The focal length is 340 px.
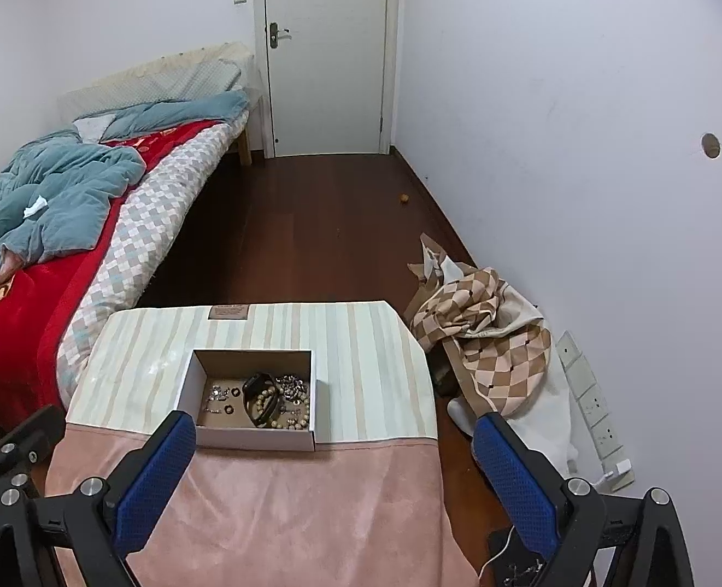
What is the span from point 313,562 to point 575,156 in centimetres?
95.9

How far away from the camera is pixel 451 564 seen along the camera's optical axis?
0.318 metres

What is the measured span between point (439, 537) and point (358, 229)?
1417mm

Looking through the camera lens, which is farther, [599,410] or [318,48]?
[318,48]

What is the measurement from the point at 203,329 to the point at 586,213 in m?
0.875

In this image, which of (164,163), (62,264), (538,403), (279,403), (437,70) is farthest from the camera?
(437,70)

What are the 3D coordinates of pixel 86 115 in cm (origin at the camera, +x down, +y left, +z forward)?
(-133.7, 189.1, 153.9)

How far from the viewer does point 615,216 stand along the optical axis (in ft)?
1.893

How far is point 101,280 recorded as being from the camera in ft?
1.912

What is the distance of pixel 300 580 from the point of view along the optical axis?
27.6 centimetres

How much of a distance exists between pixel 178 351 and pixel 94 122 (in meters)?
2.154

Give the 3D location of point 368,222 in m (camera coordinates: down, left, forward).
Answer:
(-0.352, -0.040, 1.655)

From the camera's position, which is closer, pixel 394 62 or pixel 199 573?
pixel 199 573

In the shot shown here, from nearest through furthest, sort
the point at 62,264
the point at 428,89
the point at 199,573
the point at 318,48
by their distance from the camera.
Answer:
the point at 199,573
the point at 62,264
the point at 428,89
the point at 318,48

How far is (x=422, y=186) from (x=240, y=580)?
6.252 ft

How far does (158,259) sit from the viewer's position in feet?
2.445

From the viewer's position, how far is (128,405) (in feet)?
1.349

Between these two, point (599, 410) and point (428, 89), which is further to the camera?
point (428, 89)

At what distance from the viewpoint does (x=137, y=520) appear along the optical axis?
2.19 inches

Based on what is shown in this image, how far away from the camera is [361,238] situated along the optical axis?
155.5 centimetres

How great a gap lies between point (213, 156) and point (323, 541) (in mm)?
1412

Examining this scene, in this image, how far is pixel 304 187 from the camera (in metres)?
1.924

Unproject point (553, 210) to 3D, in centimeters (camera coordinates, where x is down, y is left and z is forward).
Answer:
(-23.5, -53.0, 79.9)
